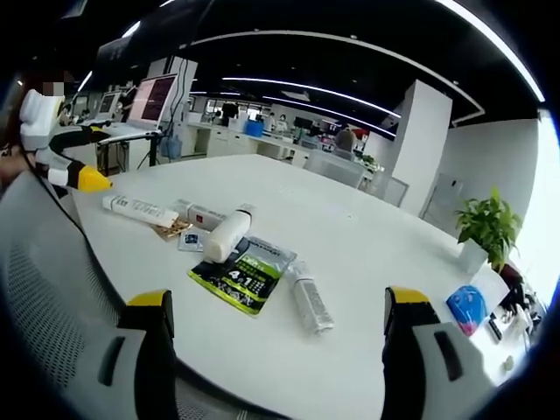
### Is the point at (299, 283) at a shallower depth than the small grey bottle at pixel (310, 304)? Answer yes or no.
No

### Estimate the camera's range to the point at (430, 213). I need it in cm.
235.0 centimetres.

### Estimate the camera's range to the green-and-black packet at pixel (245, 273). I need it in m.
Depth: 0.259 metres.

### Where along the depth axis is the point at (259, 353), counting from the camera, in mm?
The depth is 154 millimetres.

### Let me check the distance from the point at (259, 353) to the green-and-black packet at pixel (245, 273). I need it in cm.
They're about 12.4 centimetres apart.

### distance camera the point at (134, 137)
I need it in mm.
Approximately 451 millimetres.

